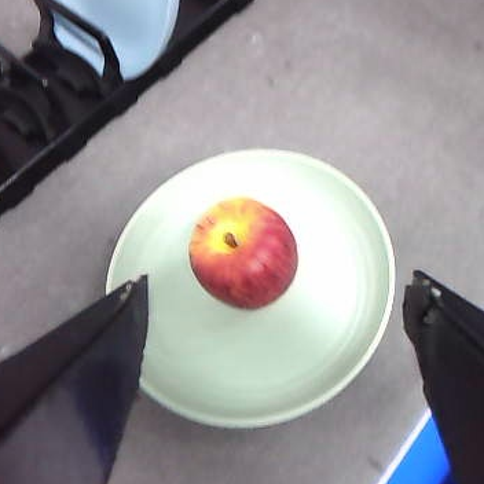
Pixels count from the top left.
(1) the red apple, width
Answer in cm.
Solution: 7.7
(2) How far are the green plate at pixel (223, 366) and the red apple at pixel (242, 246) from each other? Answer in cm.
Solution: 8.3
